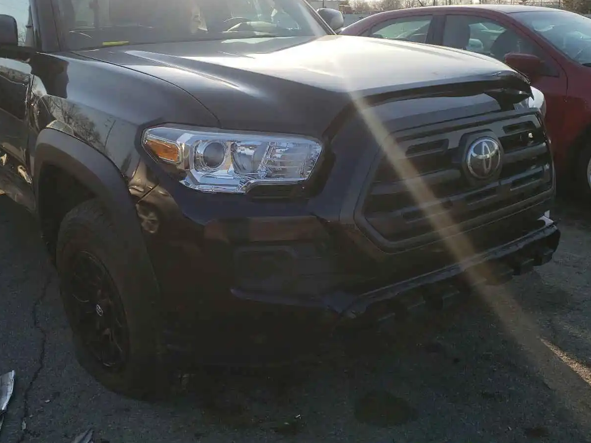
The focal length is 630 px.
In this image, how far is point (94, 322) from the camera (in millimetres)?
2686

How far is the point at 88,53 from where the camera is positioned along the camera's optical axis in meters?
2.82

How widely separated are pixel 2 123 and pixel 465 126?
2426 millimetres

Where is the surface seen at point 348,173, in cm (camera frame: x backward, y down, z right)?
(-206, -16, 17)

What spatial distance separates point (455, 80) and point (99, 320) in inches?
68.8

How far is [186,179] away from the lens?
6.70 feet

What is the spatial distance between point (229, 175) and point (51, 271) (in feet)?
7.94

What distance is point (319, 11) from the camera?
453cm

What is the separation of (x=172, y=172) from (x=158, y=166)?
66mm

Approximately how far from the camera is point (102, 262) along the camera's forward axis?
2.35m

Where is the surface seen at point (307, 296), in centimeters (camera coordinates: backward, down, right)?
(-204, 24, 4)

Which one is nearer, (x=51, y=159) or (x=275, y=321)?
(x=275, y=321)

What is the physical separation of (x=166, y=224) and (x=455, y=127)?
110 centimetres

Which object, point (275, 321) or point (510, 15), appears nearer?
point (275, 321)

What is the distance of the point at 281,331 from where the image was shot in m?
2.07

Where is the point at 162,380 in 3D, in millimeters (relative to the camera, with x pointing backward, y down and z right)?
(-2456, 617, -516)

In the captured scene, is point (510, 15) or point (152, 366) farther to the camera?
point (510, 15)

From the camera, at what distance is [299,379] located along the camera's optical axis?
2837 mm

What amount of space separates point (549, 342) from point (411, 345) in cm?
69

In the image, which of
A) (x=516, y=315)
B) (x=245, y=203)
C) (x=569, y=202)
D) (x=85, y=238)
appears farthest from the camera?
(x=569, y=202)

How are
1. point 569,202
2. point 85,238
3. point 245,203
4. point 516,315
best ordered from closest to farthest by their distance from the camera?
point 245,203, point 85,238, point 516,315, point 569,202

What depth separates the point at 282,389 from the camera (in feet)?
9.06

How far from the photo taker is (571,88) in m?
4.94
